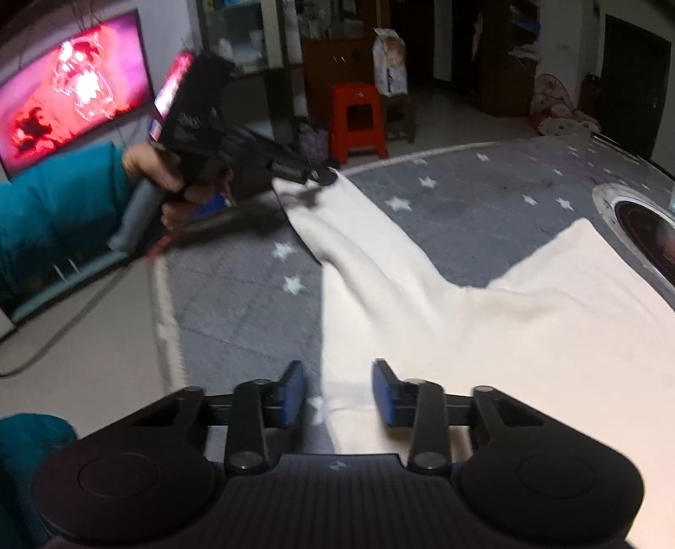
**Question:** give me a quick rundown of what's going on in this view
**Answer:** A cream cloth is spread on a covered table, and a hand-held gripper on the left is pinching one corner of it. Another gripper's jaws are at the bottom of the view. Behind the table is a room with a lit screen, a stool and some furniture.

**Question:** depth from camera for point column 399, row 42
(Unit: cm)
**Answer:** 156.7

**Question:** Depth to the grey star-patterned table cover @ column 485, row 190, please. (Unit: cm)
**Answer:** 32.2

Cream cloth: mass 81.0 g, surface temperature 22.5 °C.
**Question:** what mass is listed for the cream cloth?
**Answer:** The cream cloth's listed mass is 81.0 g.

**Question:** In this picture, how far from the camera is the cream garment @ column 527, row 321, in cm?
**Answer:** 18.4

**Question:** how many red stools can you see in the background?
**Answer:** There is one red stool.

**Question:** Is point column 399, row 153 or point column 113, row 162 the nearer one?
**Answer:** point column 113, row 162

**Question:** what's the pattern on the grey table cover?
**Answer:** It has small white stars scattered over it.

